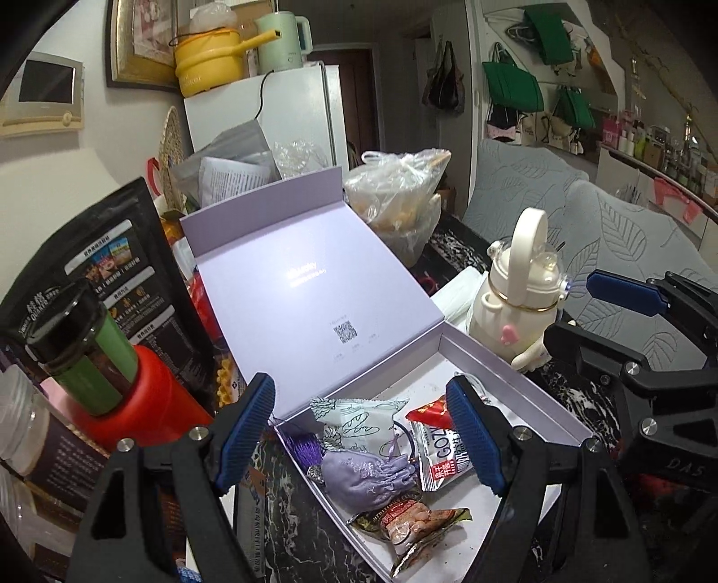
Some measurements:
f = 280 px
Need depth of the spot at pixel (409, 474) from the camera.
a) 0.27 metres b) 0.17 metres
b)
Which one is less deep in the scene, the spot at pixel (189, 197) or the spot at pixel (484, 152)?
a) the spot at pixel (484, 152) b) the spot at pixel (189, 197)
b)
Measure the straight-line distance from the spot at pixel (432, 440) to the spot at pixel (189, 197).
a) 1.20 metres b) 0.55 metres
b)
Give me the direct distance from the spot at pixel (262, 467) to the spot at pixel (484, 152).
a) 0.12 metres b) 0.25 metres c) 0.50 metres d) 1.01 metres
d)
